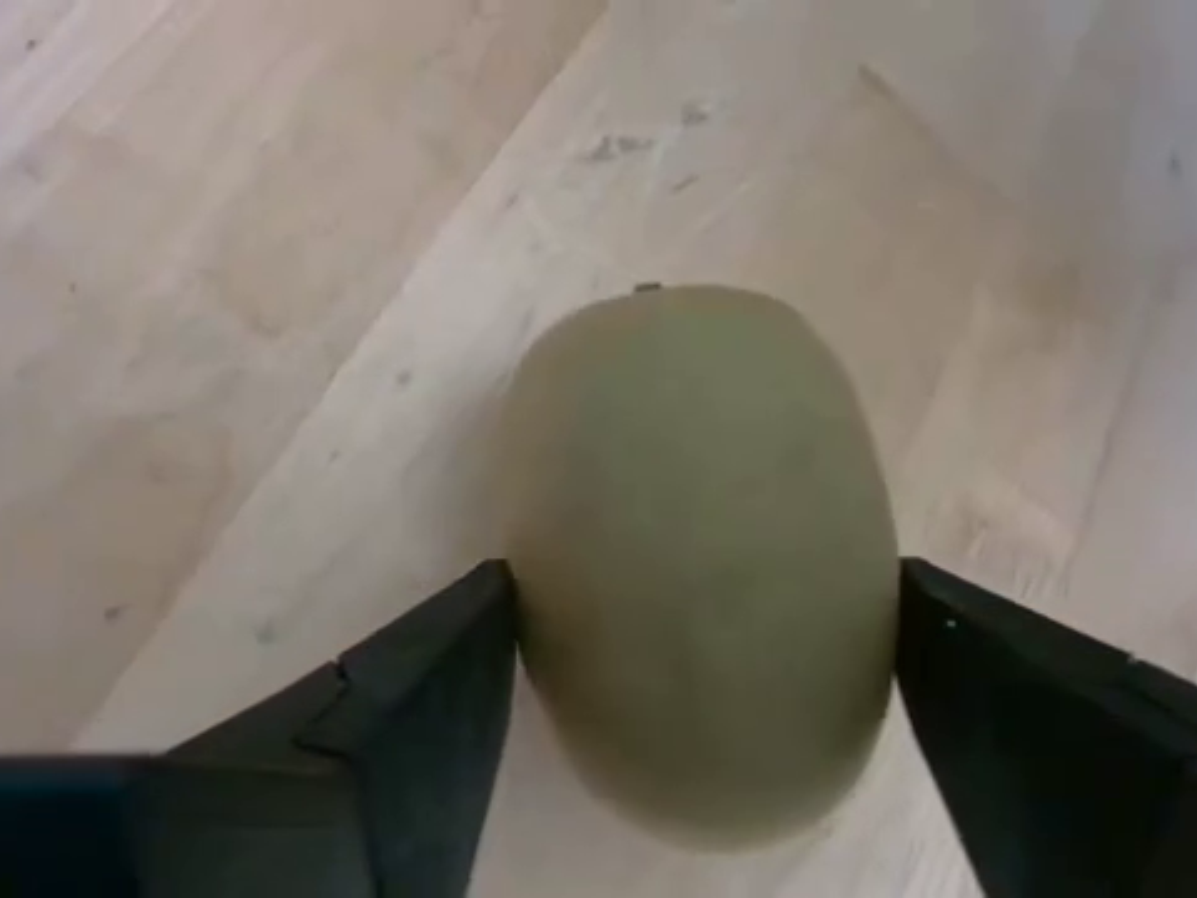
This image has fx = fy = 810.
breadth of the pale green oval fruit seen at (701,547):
1.9 in.
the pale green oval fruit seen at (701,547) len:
2.6 in.
